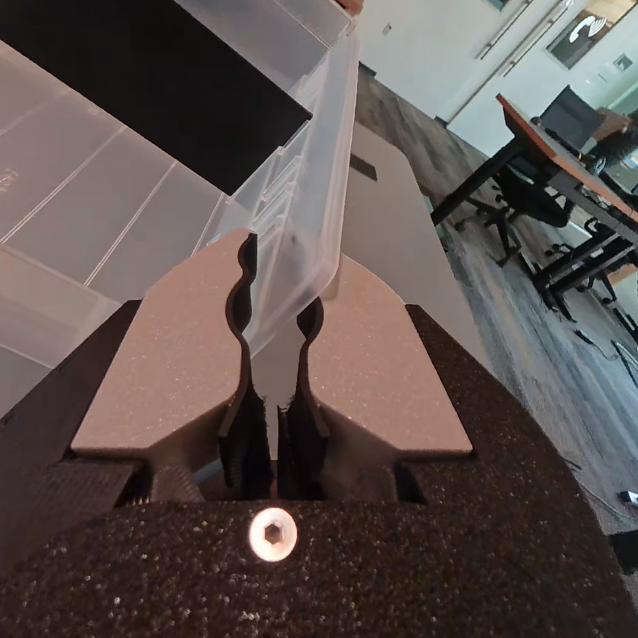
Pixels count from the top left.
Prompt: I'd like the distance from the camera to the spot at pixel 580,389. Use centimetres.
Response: ~238.7 cm

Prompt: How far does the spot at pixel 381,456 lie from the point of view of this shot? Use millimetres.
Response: ~70 mm

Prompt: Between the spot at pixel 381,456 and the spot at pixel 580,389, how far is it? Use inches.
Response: ~107.1 in

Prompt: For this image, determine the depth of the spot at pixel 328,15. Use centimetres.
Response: ~25.5 cm

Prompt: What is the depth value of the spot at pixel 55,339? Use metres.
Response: ~0.108 m

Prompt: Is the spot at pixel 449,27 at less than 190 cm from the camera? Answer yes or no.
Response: No

